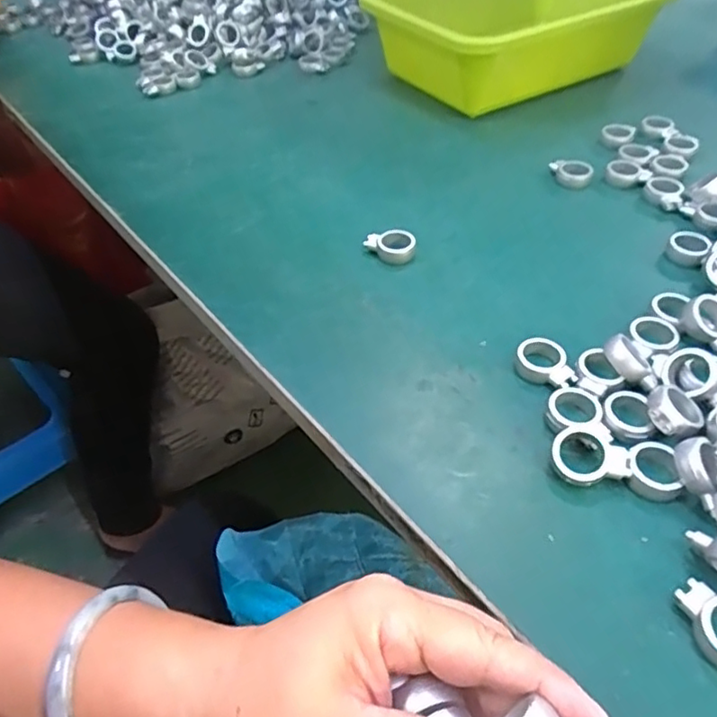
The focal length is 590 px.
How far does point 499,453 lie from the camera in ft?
0.958

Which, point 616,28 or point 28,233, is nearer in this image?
point 616,28

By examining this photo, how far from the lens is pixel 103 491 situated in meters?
1.065

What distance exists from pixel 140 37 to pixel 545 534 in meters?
0.659

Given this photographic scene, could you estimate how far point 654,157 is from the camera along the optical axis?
18.02 inches

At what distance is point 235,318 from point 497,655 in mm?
239

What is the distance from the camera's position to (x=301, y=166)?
494 millimetres

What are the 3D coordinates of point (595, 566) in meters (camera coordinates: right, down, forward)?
(0.098, 0.085, 0.248)

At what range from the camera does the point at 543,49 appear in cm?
49.8

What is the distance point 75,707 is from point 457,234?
0.336 m

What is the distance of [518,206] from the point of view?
1.436 ft

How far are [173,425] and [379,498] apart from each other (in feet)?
2.337

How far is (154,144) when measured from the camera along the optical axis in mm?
508

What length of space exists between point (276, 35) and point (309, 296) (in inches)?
17.50

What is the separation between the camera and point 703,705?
214 mm

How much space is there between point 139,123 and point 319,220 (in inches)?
9.02

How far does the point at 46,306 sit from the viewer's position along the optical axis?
0.720 m

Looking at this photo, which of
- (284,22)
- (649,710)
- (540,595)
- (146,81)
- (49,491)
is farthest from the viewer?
(49,491)

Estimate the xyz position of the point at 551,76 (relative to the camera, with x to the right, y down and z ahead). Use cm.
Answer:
(17.6, -25.9, 53.5)

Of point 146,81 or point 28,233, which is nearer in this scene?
point 146,81

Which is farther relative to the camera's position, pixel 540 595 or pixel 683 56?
pixel 683 56

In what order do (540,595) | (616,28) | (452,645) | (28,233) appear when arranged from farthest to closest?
(28,233) > (616,28) > (540,595) > (452,645)

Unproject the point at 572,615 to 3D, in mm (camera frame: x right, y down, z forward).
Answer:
(84, 100, 235)
